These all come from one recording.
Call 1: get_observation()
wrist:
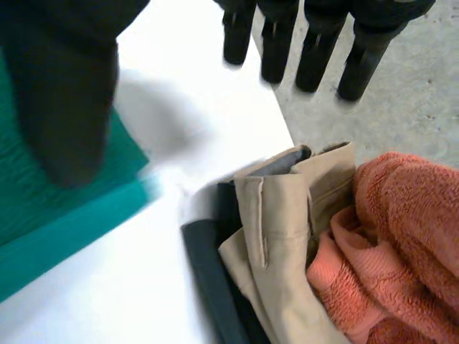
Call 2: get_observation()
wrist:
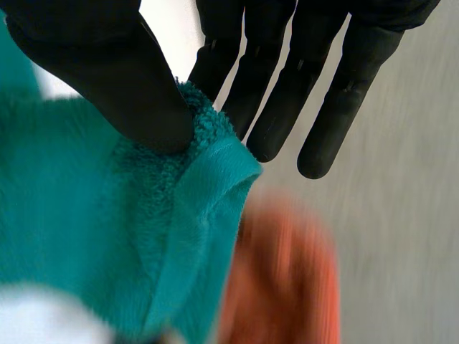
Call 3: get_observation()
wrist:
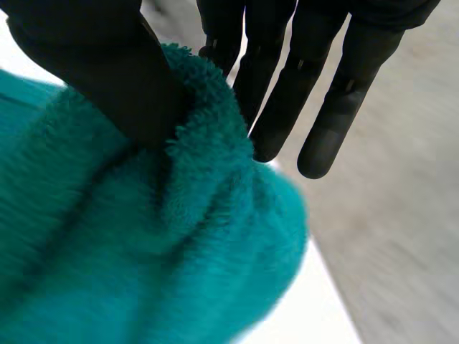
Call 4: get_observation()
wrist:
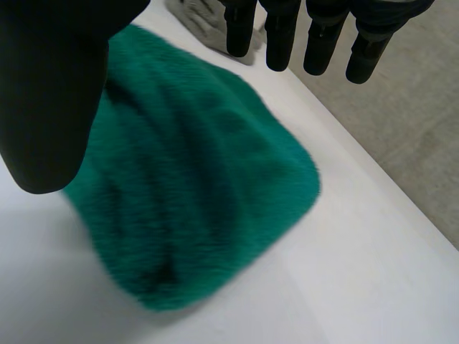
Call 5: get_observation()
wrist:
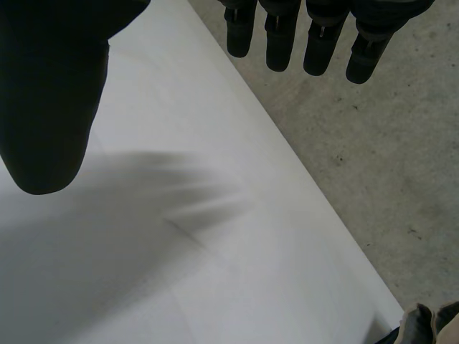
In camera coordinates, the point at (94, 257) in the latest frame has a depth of 152mm.
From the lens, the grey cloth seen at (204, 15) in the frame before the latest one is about 458mm away.
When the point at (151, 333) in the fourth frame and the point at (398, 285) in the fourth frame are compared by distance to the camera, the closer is the point at (151, 333) in the fourth frame.
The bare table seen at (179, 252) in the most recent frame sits 201mm from the camera.
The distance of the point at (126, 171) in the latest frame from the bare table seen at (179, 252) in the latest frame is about 71mm.
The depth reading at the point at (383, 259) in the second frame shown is 585mm.
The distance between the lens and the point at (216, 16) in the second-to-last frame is 459mm.
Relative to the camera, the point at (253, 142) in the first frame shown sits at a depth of 386mm.
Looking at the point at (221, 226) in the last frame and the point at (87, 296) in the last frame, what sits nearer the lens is the point at (87, 296) in the last frame.
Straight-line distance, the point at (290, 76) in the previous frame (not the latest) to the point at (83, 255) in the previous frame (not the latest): 743mm.
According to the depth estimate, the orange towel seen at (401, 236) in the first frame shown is 154mm from the camera.
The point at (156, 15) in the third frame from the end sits 421mm from the camera.
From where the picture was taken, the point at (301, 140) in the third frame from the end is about 729mm away.
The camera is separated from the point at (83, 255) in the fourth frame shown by 143mm.
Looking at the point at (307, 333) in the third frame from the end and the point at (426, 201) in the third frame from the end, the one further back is the point at (426, 201) in the third frame from the end.
